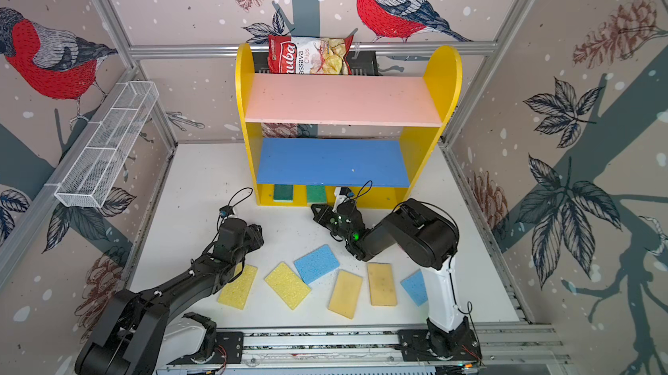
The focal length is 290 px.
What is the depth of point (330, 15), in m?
0.898
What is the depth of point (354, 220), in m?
0.789
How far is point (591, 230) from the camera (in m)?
0.661
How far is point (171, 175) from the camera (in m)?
1.134
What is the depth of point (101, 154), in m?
0.774
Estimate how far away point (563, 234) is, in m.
0.734
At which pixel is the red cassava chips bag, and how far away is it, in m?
(288, 54), 0.875 m
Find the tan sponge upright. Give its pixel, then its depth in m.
(381, 287), 0.837 m
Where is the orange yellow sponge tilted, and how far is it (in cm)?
(344, 301), 81.6 cm
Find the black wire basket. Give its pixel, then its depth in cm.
(360, 62), 92.8 cm
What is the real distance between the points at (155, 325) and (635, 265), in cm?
88.9
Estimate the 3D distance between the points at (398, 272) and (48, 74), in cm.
104.3
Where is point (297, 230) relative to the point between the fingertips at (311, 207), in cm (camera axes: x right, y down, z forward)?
-5.1, 7.1, -3.4
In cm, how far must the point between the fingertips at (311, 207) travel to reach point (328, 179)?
14.2
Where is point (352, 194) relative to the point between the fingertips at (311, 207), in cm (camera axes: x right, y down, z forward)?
12.7, -5.3, -7.7
